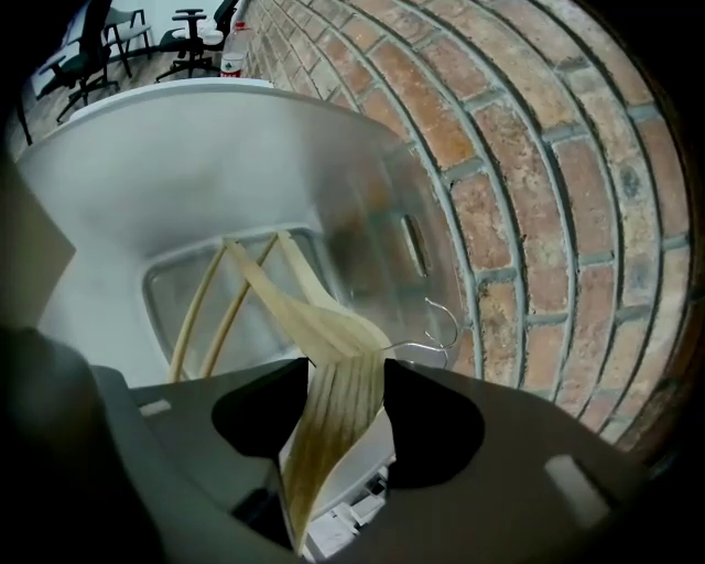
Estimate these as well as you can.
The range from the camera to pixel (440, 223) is 18.2 centimeters.
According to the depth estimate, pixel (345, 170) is 25.7 centimeters from the camera.
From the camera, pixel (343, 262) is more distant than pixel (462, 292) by 15.8 centimeters.
